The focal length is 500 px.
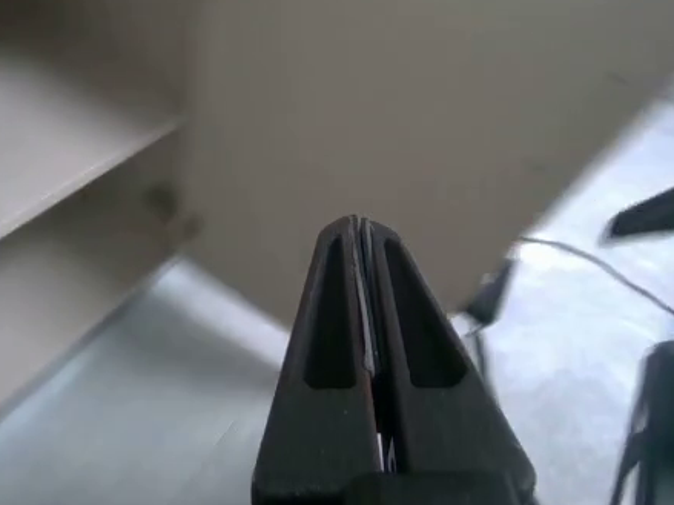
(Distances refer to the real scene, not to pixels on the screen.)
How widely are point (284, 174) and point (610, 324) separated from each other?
98.1 cm

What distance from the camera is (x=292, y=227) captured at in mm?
610

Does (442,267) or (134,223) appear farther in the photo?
(134,223)

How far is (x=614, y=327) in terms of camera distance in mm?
1189

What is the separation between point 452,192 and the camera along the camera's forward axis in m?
0.488

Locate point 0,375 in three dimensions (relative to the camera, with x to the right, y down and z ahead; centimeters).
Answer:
(-40.6, 14.8, 57.7)

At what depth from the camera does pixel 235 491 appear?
2.356 feet

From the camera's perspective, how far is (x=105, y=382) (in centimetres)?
72.0

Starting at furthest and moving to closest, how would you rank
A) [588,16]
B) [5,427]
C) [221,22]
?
[5,427] → [221,22] → [588,16]

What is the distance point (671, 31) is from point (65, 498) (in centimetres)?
80.5

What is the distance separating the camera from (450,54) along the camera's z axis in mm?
406

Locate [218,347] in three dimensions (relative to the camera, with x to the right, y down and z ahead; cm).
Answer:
(-19.8, 15.9, 82.2)

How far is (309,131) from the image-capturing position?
1.669ft

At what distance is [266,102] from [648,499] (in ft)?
1.582

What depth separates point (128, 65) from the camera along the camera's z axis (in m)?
0.567

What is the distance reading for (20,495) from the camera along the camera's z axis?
24.12 inches

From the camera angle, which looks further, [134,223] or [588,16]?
[134,223]

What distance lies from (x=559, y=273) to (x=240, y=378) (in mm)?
849

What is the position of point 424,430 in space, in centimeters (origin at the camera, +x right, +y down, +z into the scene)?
(1.2, 2.6, 7.1)

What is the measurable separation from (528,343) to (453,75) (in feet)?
2.694

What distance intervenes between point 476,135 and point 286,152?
0.203 meters

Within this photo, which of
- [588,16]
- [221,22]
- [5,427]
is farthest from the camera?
[5,427]

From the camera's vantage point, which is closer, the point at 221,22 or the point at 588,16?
the point at 588,16
